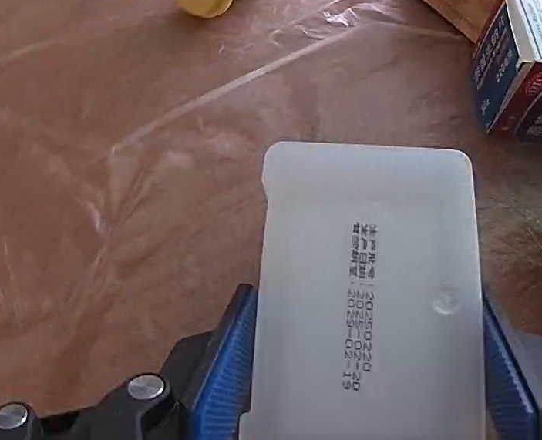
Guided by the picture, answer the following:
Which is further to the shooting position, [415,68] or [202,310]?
[415,68]

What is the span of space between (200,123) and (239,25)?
0.176ft

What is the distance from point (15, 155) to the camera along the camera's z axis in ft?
0.526

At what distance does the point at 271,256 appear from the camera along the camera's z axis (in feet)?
0.341

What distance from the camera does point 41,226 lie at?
149 mm

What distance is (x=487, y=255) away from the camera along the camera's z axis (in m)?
0.147

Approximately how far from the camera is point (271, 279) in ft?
0.336

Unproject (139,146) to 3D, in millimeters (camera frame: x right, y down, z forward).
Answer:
(-47, -25, 163)

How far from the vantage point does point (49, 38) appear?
18.6 cm

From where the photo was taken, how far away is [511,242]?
5.86 inches

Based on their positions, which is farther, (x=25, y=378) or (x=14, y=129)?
(x=14, y=129)

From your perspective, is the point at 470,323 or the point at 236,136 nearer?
the point at 470,323

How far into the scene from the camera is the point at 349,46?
186 millimetres

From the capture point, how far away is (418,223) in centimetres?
10.2

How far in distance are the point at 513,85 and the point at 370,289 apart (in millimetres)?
95

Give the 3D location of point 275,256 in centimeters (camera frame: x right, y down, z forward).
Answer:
(0.1, 0.8, 10.4)

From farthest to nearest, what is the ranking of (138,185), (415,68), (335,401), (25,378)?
(415,68)
(138,185)
(25,378)
(335,401)

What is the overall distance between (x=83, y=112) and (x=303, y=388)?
13.2 cm

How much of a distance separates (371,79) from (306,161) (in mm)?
87

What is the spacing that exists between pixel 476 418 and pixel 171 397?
0.201 feet

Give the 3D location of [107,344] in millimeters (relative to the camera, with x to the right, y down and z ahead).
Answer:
(-50, 37, 134)

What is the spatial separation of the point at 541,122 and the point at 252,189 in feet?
0.361

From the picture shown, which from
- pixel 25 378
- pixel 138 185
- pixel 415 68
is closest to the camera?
pixel 25 378
